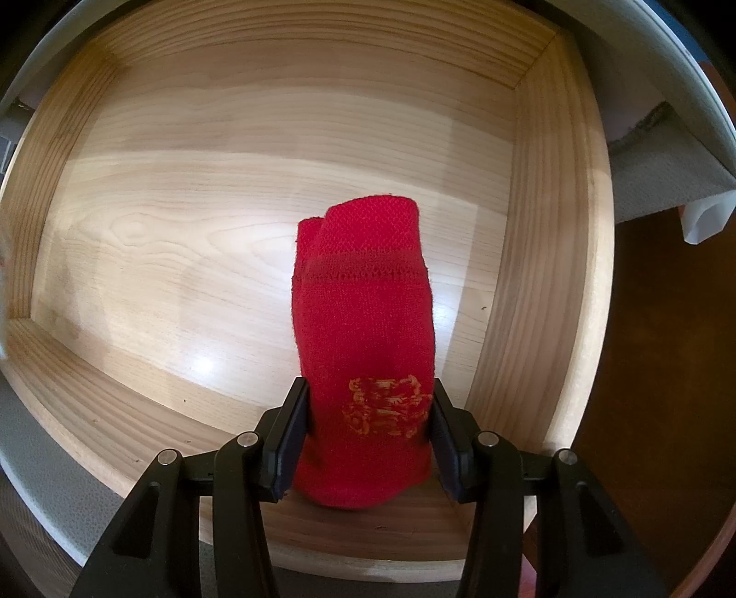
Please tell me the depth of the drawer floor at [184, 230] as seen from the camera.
128 millimeters.
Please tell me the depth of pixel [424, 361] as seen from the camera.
89 millimeters.
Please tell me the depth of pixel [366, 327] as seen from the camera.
86 millimeters.
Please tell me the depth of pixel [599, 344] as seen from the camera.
72 millimeters.
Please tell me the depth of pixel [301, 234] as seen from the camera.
97 millimeters.
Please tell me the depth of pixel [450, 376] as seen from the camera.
140 millimeters.
